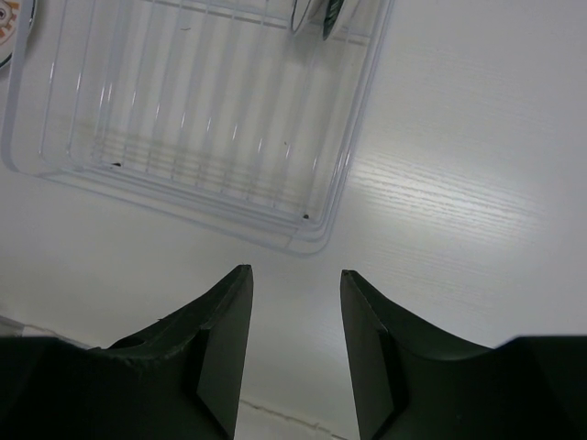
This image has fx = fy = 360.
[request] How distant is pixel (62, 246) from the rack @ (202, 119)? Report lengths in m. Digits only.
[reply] 0.239
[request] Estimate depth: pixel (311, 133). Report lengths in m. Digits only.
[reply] 0.387
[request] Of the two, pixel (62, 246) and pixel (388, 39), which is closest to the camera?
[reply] pixel (388, 39)
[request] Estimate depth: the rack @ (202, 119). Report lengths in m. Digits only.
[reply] 0.404
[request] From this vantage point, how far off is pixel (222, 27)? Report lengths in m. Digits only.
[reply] 0.392
